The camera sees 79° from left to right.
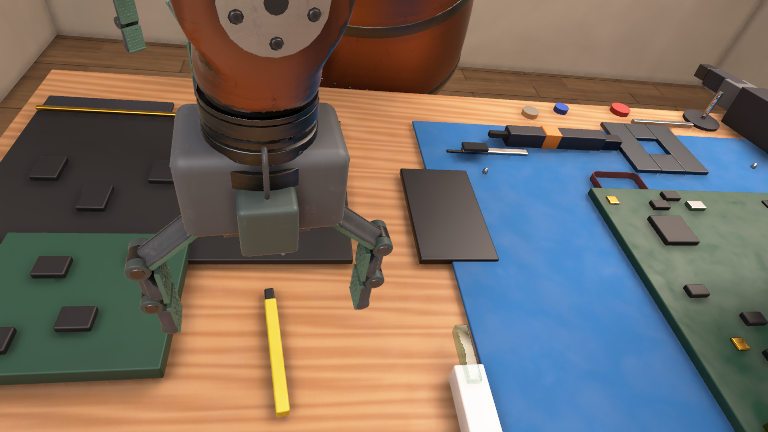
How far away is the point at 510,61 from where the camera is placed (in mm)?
2611

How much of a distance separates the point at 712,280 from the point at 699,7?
103.06 inches

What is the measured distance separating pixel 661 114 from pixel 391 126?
56.9cm

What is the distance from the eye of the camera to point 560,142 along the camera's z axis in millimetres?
759

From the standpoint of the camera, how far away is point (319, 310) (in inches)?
19.52

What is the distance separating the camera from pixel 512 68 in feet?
8.675

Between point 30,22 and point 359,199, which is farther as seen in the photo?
point 30,22

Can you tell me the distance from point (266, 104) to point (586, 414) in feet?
1.370

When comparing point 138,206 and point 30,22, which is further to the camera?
point 30,22

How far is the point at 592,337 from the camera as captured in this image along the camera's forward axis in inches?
20.17

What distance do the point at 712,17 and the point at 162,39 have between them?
2923mm

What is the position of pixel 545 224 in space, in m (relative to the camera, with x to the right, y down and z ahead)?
(0.220, 0.012, 0.633)

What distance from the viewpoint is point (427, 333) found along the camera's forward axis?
49.5cm

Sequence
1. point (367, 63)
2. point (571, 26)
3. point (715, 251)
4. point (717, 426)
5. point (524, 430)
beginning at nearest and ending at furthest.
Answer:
point (524, 430), point (717, 426), point (715, 251), point (367, 63), point (571, 26)

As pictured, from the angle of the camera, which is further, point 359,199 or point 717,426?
point 359,199

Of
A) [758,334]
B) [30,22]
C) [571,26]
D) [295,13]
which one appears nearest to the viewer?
[295,13]

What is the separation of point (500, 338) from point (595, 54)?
2622 mm

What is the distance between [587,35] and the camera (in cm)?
255.4

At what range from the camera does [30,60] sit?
2006mm

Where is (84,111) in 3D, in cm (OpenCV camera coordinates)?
(-41.8, -14.6, 65.1)

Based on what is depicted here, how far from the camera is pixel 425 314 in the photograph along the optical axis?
0.512m

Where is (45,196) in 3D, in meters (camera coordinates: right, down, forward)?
(-0.390, -0.022, 0.537)

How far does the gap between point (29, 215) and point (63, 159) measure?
0.294 feet
